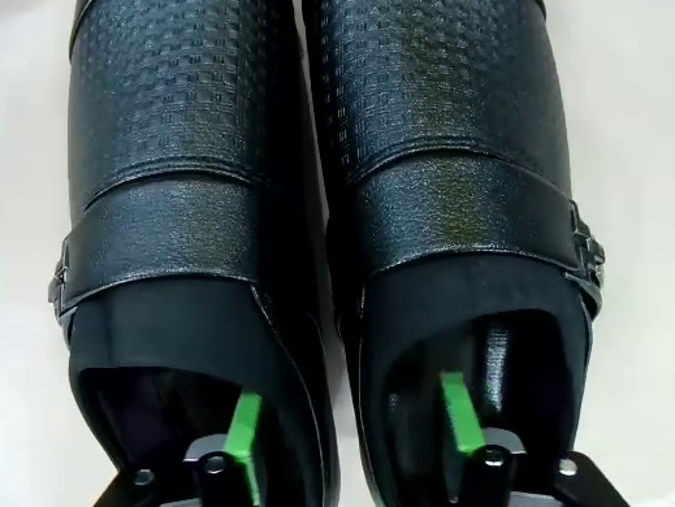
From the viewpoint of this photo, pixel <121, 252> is 10.0 cm away.
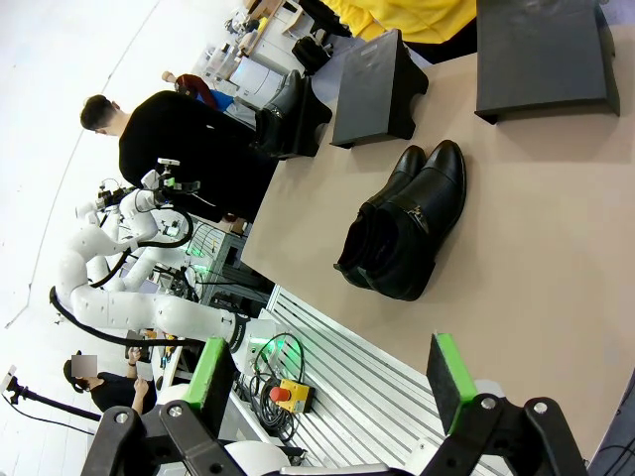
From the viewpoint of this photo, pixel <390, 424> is 64.4 cm away.
